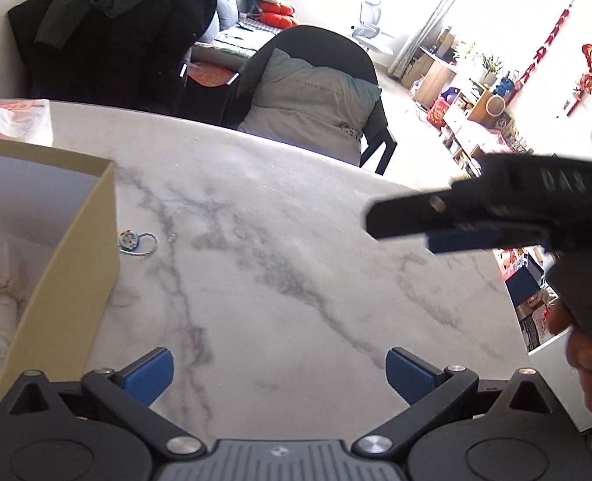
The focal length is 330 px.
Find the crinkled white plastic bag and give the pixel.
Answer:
(3,118)

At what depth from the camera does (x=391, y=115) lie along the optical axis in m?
3.243

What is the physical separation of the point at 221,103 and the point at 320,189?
22.12 inches

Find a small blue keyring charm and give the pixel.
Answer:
(132, 241)

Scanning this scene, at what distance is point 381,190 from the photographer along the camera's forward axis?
1.717ft

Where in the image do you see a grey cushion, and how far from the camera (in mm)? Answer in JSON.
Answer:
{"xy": [314, 97], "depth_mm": 1006}

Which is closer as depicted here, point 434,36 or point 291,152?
point 291,152

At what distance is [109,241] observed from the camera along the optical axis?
0.224 metres

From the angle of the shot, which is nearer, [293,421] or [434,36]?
[293,421]

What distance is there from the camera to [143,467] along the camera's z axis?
0.043 m

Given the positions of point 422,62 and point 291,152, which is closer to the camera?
point 291,152

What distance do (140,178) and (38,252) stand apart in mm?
154

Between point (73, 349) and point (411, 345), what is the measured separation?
1.082 feet

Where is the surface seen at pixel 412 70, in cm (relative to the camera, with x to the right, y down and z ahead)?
(178.5, -263.8, 428.5)

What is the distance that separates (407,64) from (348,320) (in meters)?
5.192

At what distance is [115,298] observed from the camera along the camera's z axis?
255 millimetres

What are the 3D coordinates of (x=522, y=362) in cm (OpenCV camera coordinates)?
(35.6, 17.8, 39.0)

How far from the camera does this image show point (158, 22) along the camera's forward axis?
28.74 inches

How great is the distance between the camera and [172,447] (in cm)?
5.1

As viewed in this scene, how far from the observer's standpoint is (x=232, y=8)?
2.280 metres
